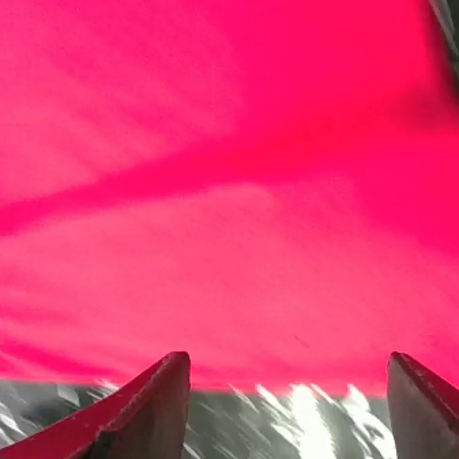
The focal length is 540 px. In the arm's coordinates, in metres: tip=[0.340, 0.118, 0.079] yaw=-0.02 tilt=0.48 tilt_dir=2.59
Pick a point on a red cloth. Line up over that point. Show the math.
Red cloth: at (119, 165)
Where the gripper would land: (365, 243)
Error right in the picture ≈ -0.111 m
Error up in the picture ≈ 0.014 m
Picture right, in the arm's axes = (cos(yaw), sin(yaw)) = (cos(-0.02), sin(-0.02)) = (1.000, -0.020)
Picture up, in the arm's axes = (-sin(yaw), cos(yaw)) = (0.020, 1.000)
Move = error right × picture right + error up × picture up = -0.111 × (1.000, -0.020) + 0.014 × (0.020, 1.000) = (-0.111, 0.016) m
Goal = tip + move = (0.340, 0.118) + (-0.111, 0.016) = (0.229, 0.134) m
Length of the move = √((-0.111)² + 0.016²) = 0.112 m
Lined up before the move (within 0.02 m)? 0.112 ≥ 0.02, so no
